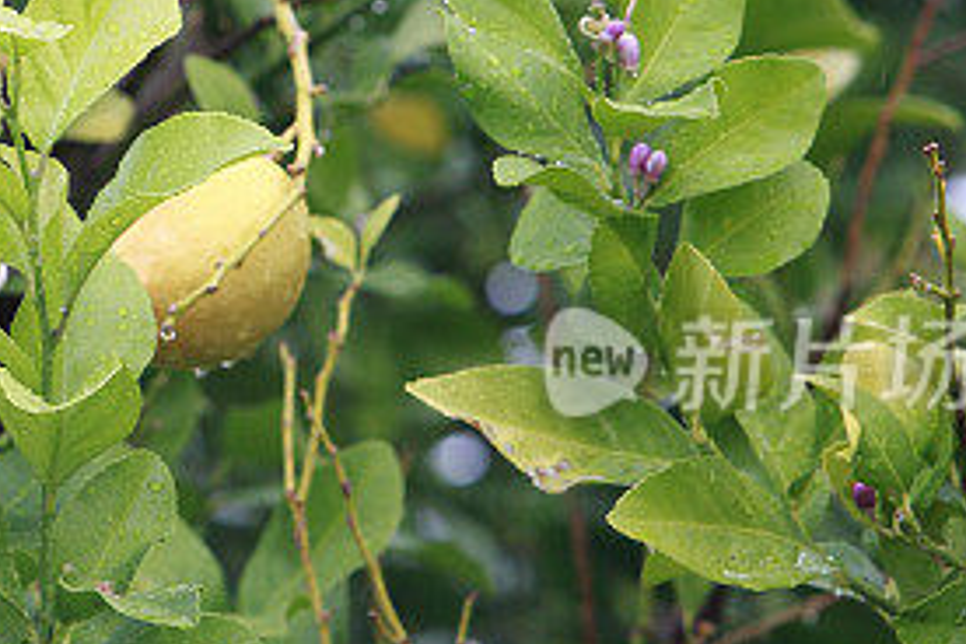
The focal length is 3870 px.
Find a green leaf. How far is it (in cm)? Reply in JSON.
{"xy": [554, 432], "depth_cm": 103.6}
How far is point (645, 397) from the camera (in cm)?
105.3
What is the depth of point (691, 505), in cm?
99.7
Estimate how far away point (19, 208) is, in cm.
95.0
